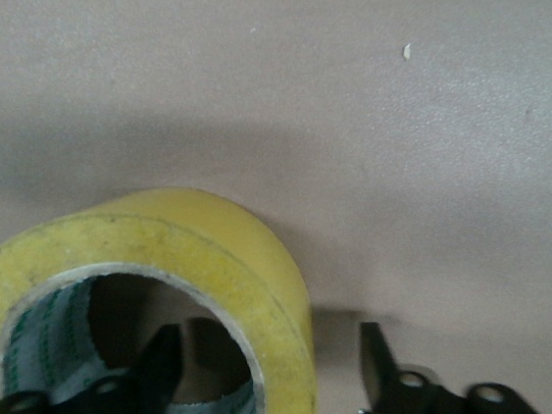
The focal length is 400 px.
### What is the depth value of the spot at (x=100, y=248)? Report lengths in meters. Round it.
Roughly 0.11 m.

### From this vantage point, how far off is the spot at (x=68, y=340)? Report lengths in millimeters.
It's 147 mm away.

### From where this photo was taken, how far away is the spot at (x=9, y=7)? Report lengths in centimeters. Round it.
That's 14 cm.

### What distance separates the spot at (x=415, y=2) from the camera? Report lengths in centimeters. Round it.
13 cm from the camera.

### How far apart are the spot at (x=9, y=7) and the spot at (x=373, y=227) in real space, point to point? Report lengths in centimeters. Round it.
Approximately 15 cm.

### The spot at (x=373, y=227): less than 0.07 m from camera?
No

